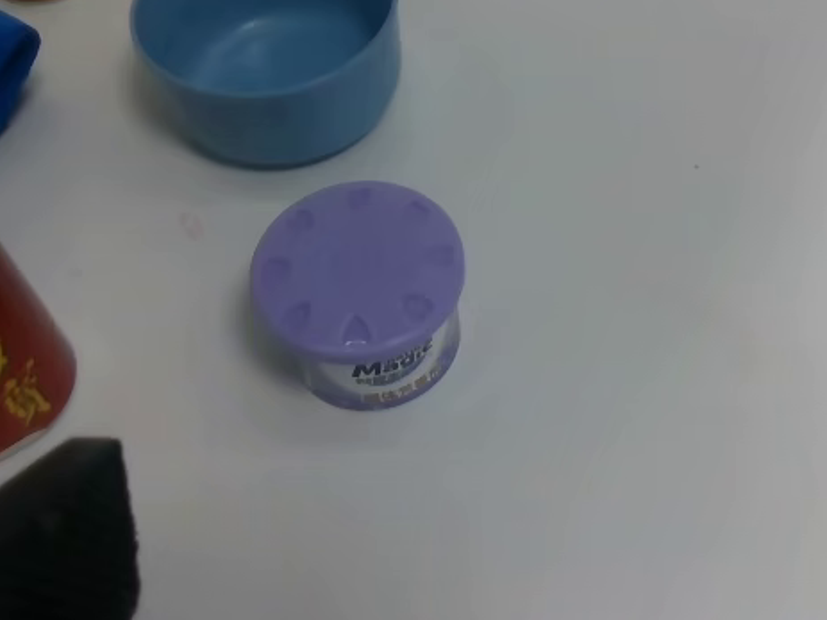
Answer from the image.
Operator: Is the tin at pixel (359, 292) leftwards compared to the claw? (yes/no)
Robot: yes
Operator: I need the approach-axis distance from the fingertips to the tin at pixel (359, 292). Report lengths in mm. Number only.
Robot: 250
